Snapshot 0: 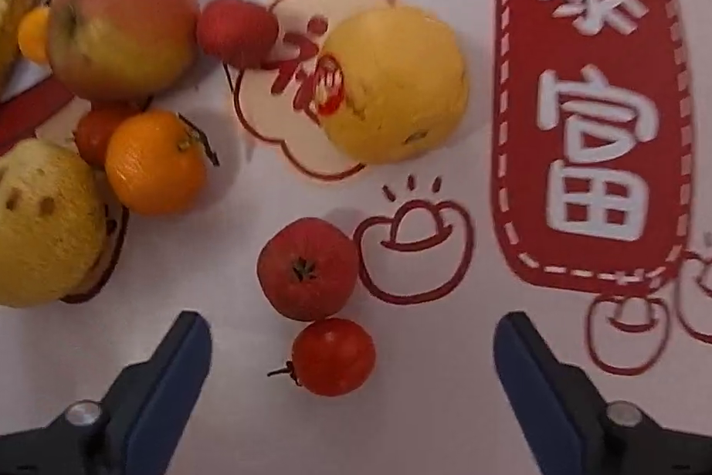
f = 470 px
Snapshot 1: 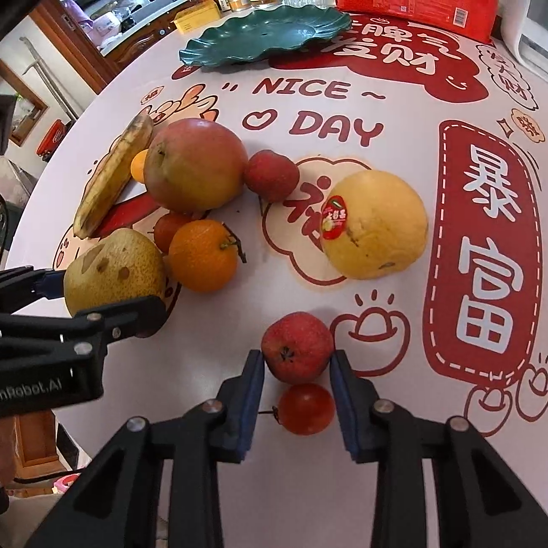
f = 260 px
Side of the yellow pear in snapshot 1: right.
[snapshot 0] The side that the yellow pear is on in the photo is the left.
